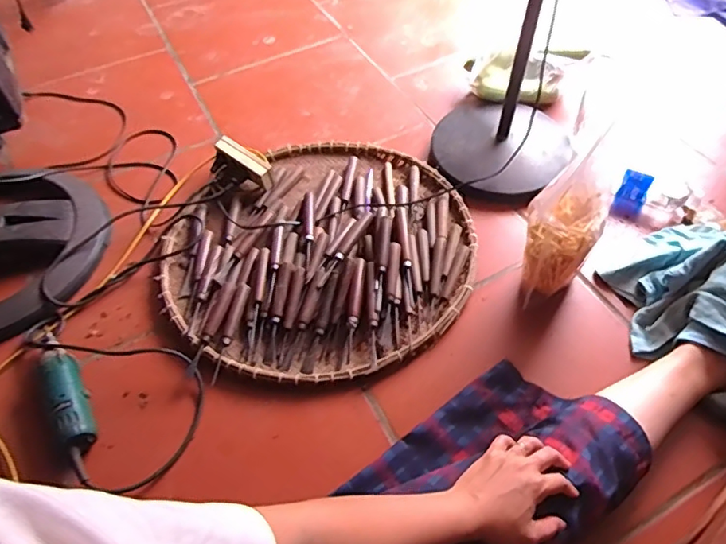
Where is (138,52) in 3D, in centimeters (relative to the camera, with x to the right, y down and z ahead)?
(-56.4, -55.5, 141.1)

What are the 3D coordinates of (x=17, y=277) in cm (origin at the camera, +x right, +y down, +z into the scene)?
(-57.7, 1.0, 94.7)

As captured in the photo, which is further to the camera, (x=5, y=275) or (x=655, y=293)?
(x=5, y=275)

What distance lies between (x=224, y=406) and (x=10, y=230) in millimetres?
496

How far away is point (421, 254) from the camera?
2.978 ft

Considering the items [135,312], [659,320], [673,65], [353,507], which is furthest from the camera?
[673,65]

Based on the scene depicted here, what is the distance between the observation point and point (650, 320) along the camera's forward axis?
0.806m

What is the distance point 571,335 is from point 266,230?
540 millimetres

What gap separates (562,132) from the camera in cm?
105.7

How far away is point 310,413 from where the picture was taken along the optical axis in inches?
30.66

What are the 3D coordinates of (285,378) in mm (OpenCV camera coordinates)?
(-112, 156, 797)

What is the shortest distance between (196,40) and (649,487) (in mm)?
1371

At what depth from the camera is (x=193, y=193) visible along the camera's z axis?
1.051 meters

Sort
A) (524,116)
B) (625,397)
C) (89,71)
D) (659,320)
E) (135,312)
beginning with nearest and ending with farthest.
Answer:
(625,397) < (659,320) < (135,312) < (524,116) < (89,71)

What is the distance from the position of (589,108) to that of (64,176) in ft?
3.340

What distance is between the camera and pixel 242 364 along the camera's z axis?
81.2 cm

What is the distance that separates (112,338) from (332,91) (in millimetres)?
708

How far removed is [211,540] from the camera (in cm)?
30.2

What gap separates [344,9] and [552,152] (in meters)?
0.782

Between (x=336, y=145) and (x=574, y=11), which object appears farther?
(x=574, y=11)

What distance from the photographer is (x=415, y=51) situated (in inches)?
52.52

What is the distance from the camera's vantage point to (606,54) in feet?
4.021
